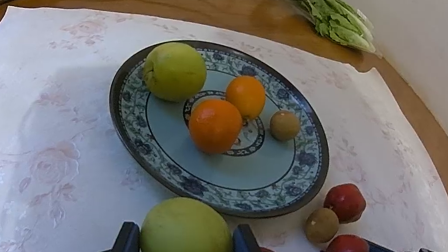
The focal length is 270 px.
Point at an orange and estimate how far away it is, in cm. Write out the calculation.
Location: (215, 124)
Opposite edges: (201, 150), (226, 100)
Size in the image = sqrt((226 - 201)**2 + (150 - 100)**2) = 56 px
Physical size ~ 3.5 cm
Distance from the camera = focal length * physical size / size in the image = 270 * 3.5 / 56 = 16.9 cm
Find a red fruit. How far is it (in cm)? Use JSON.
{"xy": [346, 201], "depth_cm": 16.3}
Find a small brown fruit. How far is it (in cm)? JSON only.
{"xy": [321, 224], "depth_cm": 15.6}
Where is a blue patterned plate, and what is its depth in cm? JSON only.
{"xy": [263, 177], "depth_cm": 18.1}
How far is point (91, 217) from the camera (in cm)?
14.0
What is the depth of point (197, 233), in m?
0.11
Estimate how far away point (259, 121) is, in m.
0.21
